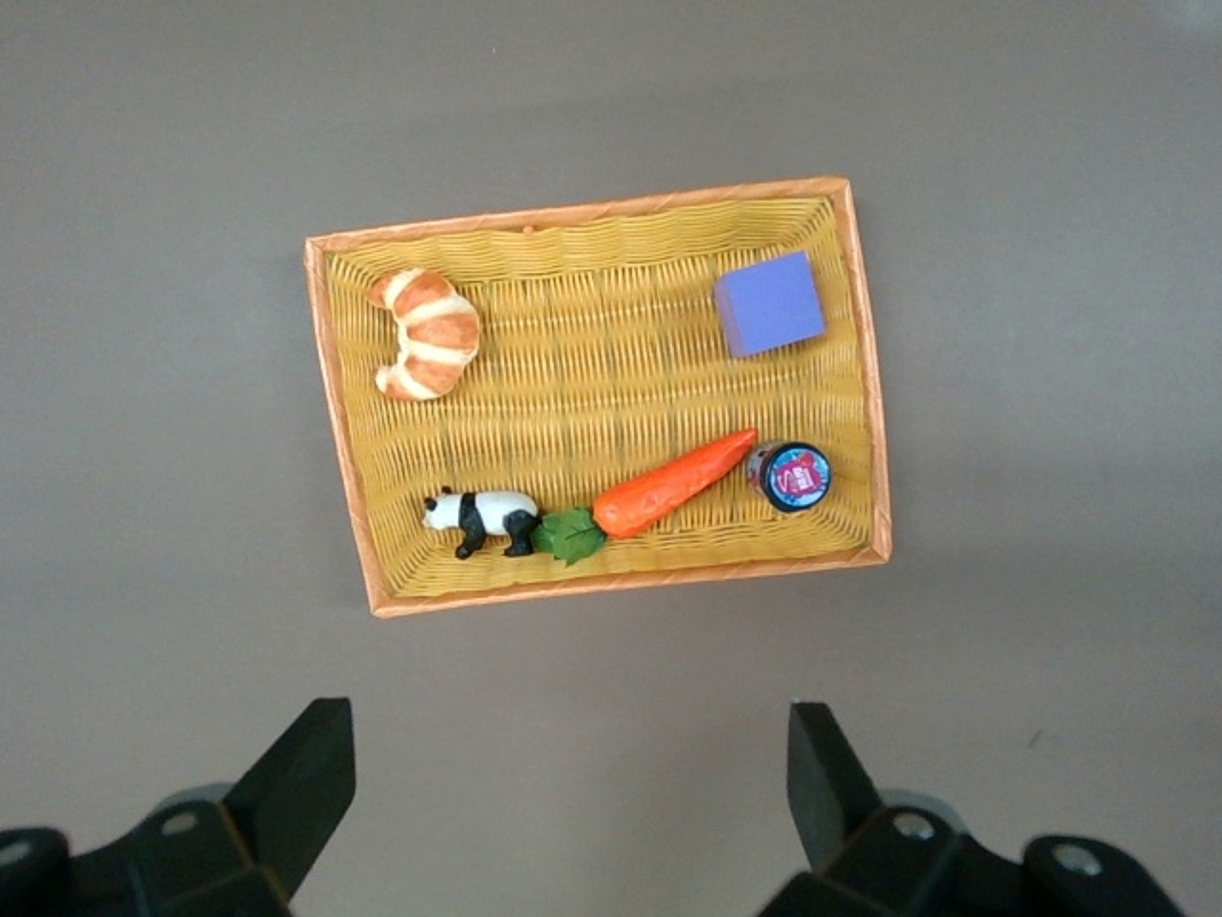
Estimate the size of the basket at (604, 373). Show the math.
True size ≈ 39.7 cm
Edge pixels: (334, 429), (877, 366)
Size in the image = √((877 − 334)² + (429 − 366)²) = 547 px
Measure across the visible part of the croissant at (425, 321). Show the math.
True size ≈ 9.5 cm
Edge pixels: (421, 270), (432, 398)
Size in the image = √((432 − 421)² + (398 − 270)²) = 128 px
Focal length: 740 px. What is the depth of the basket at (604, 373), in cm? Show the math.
Depth = focal length × true size ÷ size in the image = 740 × 39.7 ÷ 547 = 53.7 cm
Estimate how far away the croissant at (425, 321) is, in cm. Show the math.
Depth = focal length × true size ÷ size in the image = 740 × 9.5 ÷ 128 = 54.9 cm
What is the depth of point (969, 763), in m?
0.627
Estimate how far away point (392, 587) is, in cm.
56.4
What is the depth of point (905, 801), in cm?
63.1
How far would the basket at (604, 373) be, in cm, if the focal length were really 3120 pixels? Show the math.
Depth = focal length × true size ÷ size in the image = 3120 × 39.7 ÷ 547 = 226.4 cm
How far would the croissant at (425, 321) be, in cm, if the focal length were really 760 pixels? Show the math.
Depth = focal length × true size ÷ size in the image = 760 × 9.5 ÷ 128 = 56.4 cm
